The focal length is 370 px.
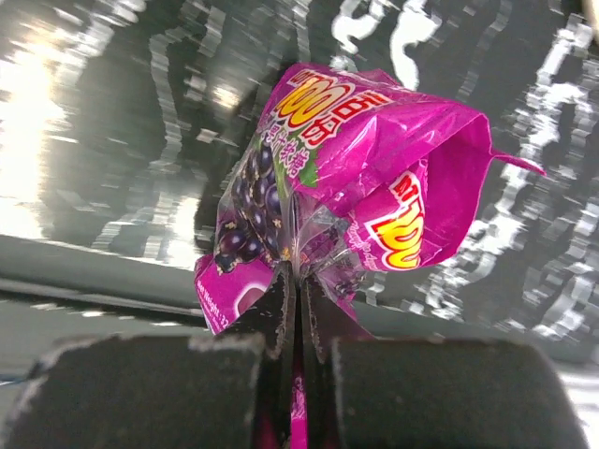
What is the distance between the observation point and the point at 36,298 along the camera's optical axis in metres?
0.228

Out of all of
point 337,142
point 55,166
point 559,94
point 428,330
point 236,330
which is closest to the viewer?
point 236,330

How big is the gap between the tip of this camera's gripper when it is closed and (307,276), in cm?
2.1

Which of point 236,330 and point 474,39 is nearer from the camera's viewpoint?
point 236,330

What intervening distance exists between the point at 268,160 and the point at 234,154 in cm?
8.7

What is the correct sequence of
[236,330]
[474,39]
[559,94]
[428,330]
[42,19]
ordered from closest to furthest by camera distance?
[236,330] < [42,19] < [474,39] < [559,94] < [428,330]

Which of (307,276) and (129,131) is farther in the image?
(129,131)

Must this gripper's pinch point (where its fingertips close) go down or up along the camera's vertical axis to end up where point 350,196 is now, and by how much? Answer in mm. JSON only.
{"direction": "up", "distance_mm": 30}

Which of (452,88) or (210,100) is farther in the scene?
(452,88)

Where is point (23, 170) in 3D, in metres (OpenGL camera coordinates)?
(-0.155, 0.032, -0.201)

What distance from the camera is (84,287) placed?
0.235 meters

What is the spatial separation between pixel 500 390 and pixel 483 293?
34.3cm

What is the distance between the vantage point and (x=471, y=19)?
0.240 metres

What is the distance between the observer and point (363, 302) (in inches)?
11.90

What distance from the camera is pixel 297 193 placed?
130 mm

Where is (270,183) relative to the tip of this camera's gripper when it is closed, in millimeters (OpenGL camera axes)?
(-11, 37, 4)

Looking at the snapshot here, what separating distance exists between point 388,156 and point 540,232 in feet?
0.917

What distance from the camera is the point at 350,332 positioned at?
0.082 meters

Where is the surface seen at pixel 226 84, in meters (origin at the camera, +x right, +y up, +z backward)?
(-0.045, 0.084, -0.213)

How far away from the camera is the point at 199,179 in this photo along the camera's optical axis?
229 millimetres

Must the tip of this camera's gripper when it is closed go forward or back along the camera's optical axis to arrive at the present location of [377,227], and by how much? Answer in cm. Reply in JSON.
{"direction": "back", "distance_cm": 1.9}

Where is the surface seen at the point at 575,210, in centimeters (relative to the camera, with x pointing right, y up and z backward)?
(24.8, 1.7, -33.1)

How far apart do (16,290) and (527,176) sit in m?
0.379

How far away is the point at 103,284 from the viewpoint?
9.35 inches

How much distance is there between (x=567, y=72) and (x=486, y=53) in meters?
0.078

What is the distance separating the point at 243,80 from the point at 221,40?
2.4 centimetres

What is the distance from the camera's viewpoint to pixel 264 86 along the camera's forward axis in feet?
0.720
